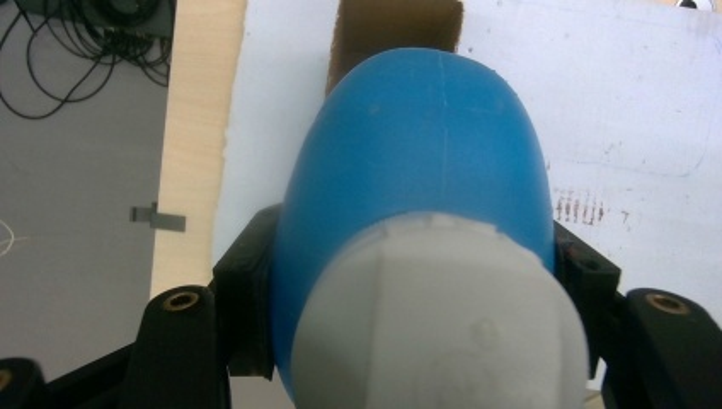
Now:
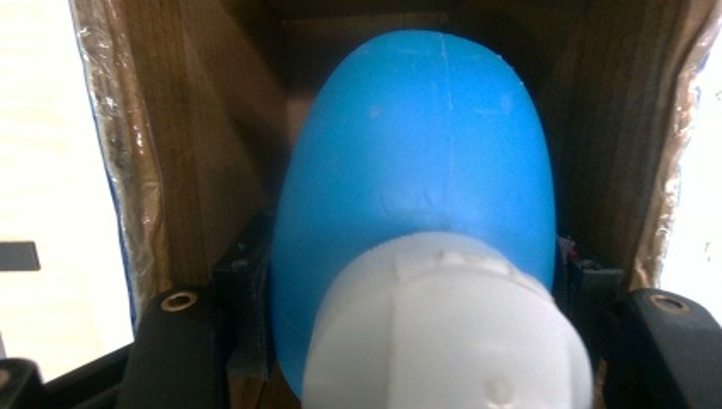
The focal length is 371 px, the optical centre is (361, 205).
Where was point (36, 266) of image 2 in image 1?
[184, 230]
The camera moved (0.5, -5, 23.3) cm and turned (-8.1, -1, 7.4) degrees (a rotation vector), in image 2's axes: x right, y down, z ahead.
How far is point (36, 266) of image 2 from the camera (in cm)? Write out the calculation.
Match in image 1: (184, 230)
Lens distortion: small
Corrected for the turn = (184, 230) rotated by (8.1, 1, -7.4) degrees = (194, 200)
Disparity in x = 194 - 36 = 158 px
Pixels from centre = 194 - 361 = -167 px
Depth = (focal length · move right - pixels from centre · move ahead) / disparity = (371 · 0.5 - (-167) · 23.3) / 158 = (185.5 - (-3891.1)) / 158 = 4076.6 / 158 = 25.8 cm
